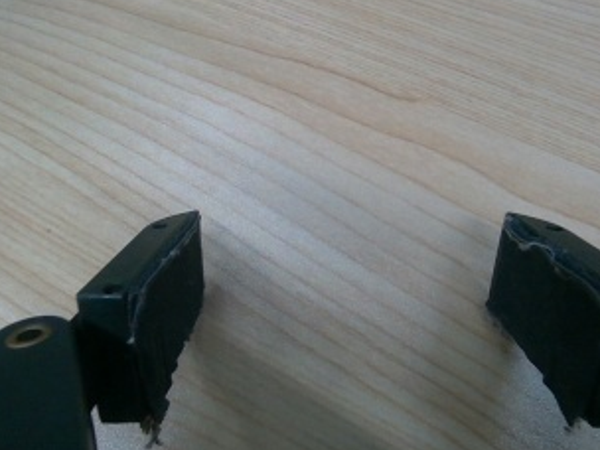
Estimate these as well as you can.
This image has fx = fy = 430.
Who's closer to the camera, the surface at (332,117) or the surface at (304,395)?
surface at (304,395)
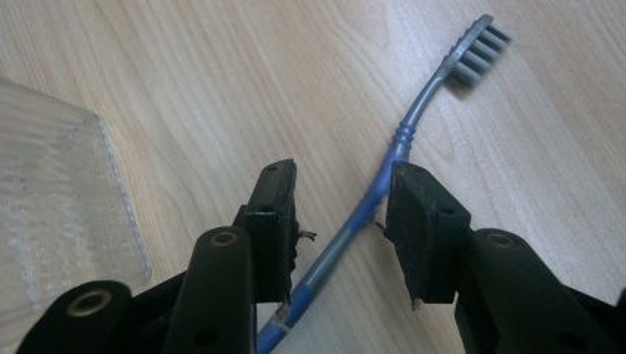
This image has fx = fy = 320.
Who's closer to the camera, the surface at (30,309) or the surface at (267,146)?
surface at (30,309)
